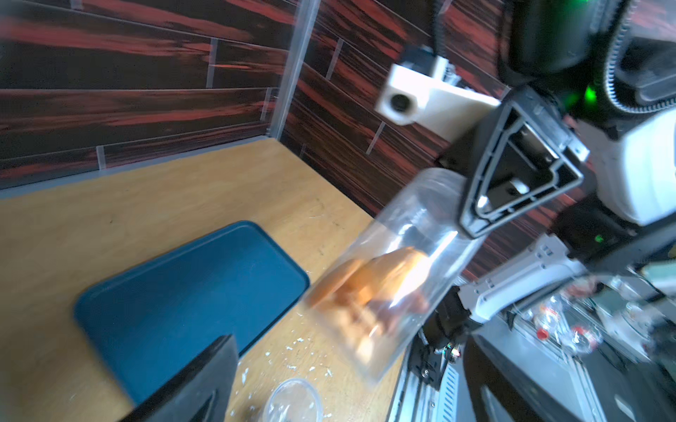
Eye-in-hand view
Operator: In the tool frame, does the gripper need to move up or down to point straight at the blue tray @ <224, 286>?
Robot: down
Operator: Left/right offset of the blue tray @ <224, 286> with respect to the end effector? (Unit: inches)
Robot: left 8.9 inches
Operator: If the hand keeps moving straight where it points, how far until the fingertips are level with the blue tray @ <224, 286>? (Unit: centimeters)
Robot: 26.9 centimeters
